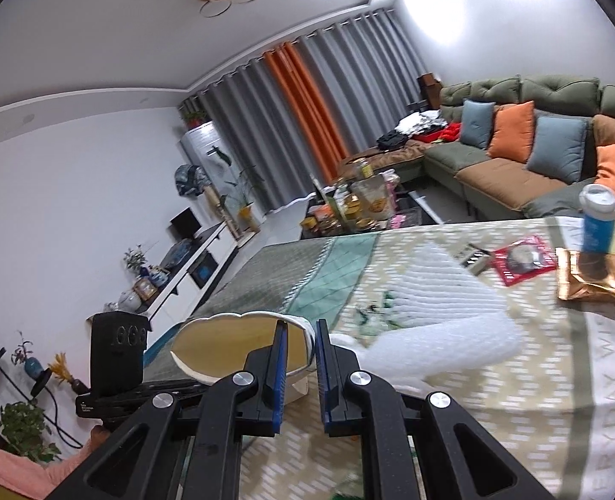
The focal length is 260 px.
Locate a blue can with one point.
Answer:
(600, 219)

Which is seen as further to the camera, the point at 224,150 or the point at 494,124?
the point at 224,150

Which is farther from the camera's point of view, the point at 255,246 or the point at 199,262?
the point at 255,246

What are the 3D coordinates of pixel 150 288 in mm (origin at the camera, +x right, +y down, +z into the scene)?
(-1308, 307, 1885)

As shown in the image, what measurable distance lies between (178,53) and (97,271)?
7.502 feet

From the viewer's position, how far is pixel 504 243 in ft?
0.872

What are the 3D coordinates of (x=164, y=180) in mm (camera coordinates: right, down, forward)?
(-1709, -851, 2738)

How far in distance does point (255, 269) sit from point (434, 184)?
216.4 cm

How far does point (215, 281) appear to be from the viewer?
8.382ft

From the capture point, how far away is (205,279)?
2.372 meters

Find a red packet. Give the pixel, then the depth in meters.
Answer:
(521, 260), 0.230 meters

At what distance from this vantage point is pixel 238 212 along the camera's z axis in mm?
3463

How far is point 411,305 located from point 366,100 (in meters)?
3.646

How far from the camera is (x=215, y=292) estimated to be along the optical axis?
2.435 m

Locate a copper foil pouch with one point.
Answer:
[593, 279]

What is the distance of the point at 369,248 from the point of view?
1.316 ft

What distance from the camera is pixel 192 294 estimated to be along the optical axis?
85.40 inches

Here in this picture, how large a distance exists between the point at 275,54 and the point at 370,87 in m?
1.396

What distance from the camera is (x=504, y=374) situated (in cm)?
15.0

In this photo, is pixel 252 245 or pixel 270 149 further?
pixel 270 149
